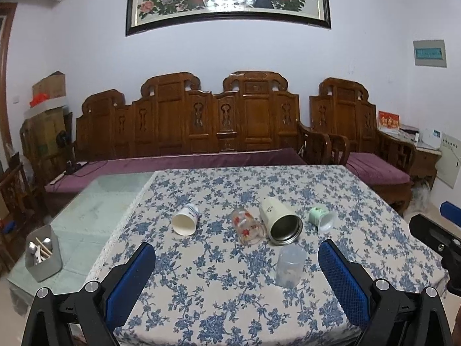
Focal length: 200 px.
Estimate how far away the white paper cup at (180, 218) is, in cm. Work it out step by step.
Physical size: about 7.5 cm
Edges: (171, 216), (198, 222)
Size in the image = sqrt((198 - 171)^2 + (222 - 216)^2) = 28 px
Depth = focal length * physical size / size in the image = 200 * 7.5 / 28 = 53.6 cm
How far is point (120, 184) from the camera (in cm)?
85.5
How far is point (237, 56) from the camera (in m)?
1.404
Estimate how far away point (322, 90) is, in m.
1.493
